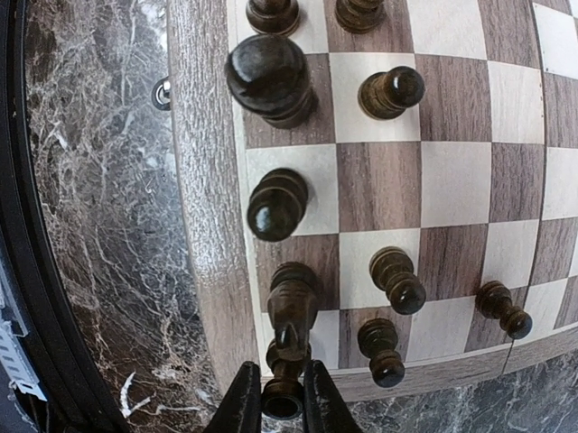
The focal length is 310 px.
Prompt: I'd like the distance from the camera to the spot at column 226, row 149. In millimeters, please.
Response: 101 millimeters

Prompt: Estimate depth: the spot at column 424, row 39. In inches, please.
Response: 3.4 inches

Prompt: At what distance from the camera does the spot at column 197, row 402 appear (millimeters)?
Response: 163 millimeters

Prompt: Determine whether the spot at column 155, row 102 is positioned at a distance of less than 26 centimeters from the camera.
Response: yes

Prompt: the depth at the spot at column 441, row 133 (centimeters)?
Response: 9.4 centimeters

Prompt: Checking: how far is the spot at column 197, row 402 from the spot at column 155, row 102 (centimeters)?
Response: 17.0 centimeters

